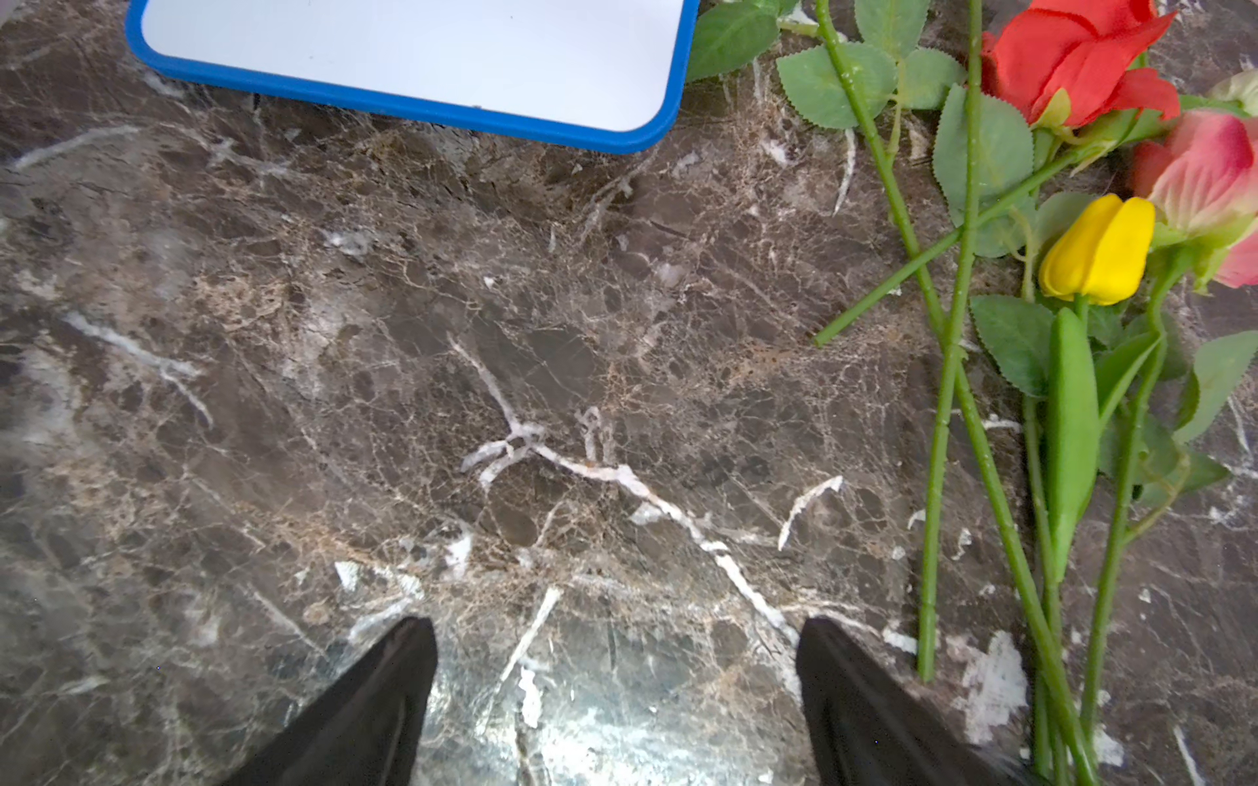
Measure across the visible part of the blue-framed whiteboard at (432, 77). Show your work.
Real size: about 19.2 cm
Edge pixels: (171, 77), (685, 77)
Size in the image = 685 - 171 = 514 px
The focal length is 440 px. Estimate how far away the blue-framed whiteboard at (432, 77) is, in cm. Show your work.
Depth = focal length * real size / size in the image = 440 * 19.2 / 514 = 16.4 cm
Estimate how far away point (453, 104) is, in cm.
15.7
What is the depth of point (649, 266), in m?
0.19
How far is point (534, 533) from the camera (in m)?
0.17
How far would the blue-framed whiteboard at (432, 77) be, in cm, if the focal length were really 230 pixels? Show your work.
Depth = focal length * real size / size in the image = 230 * 19.2 / 514 = 8.6 cm
